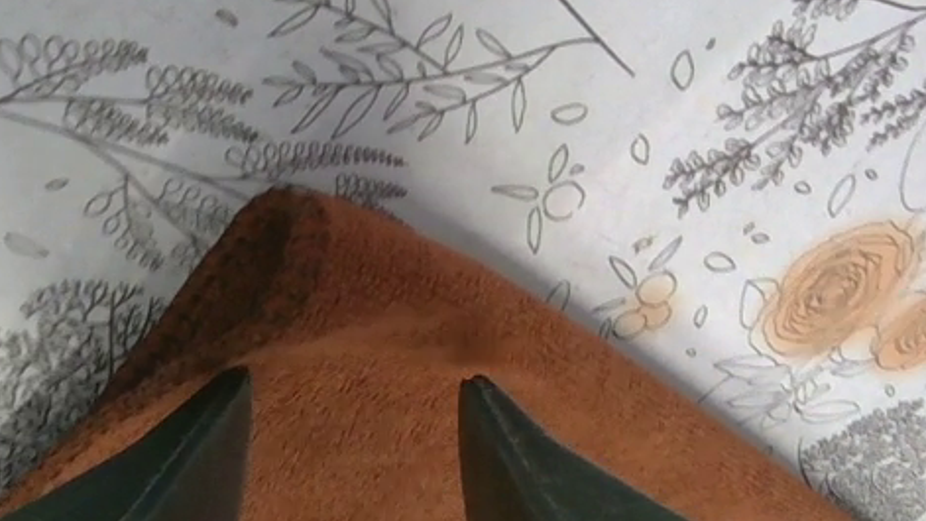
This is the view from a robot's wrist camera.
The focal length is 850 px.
**Question:** How far does the arm still need to advance before the fingertips are even with the rust-brown towel at (325, 301)? (Unit: centimetres)
**Answer:** roughly 0.7 cm

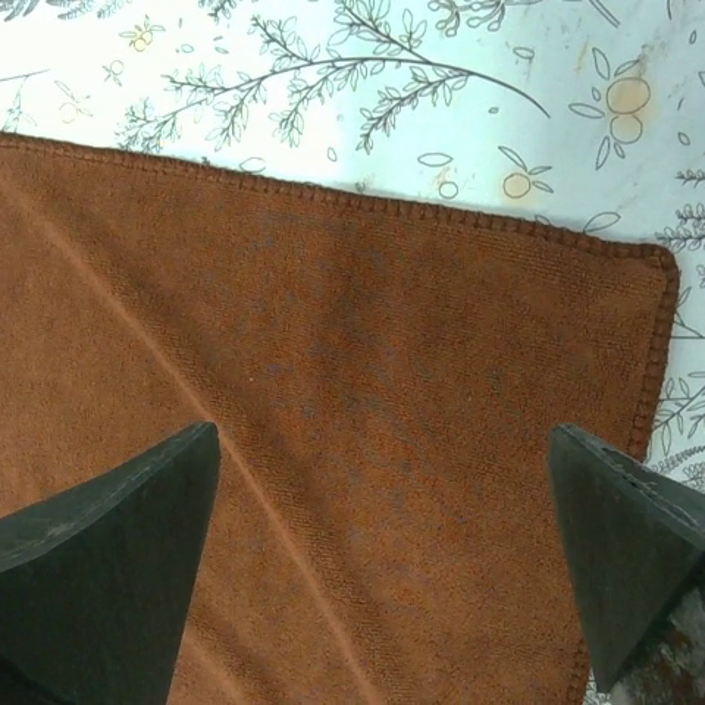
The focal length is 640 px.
**Question:** How far does the arm still need to advance before the fingertips are even with the rust-brown towel at (38, 300)? (Unit: centimetres)
**Answer:** roughly 10.1 cm

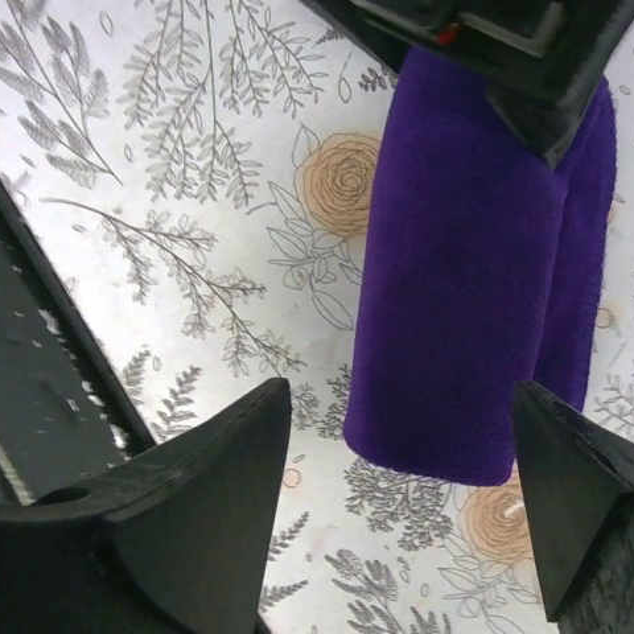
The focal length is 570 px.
**Question:** How far does the arm still need to advance before the fingertips are even with the purple towel at (489, 223)? (Unit: centimetres)
**Answer:** roughly 4.9 cm

